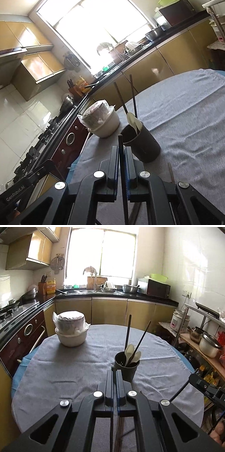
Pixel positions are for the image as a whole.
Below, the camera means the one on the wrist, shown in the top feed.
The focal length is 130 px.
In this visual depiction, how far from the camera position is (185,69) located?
1.076 metres

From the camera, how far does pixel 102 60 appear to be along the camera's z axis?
176.3cm

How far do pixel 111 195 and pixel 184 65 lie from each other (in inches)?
52.71

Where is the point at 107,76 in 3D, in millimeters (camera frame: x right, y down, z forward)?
(-58, -375, 1286)

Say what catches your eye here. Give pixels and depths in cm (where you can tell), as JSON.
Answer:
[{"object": "holder", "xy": [144, 146], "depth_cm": 30.4}, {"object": "dark chopstick", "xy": [121, 142]}]

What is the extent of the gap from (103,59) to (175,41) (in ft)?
3.541

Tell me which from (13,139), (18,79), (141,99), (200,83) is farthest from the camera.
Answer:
(18,79)

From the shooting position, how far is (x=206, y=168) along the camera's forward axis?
0.190m

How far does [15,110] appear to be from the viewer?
1.073 metres

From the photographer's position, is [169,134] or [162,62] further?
[162,62]

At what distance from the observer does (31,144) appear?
1.052 metres

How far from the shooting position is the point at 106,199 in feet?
0.212

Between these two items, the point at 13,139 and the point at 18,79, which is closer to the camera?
the point at 13,139

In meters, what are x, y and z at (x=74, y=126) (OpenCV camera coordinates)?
(-0.277, 0.098, 0.900)

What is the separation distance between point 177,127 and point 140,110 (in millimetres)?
275

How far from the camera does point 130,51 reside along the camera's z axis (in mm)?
1309

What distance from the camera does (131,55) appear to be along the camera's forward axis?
4.351 feet

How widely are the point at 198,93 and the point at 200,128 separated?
169 mm
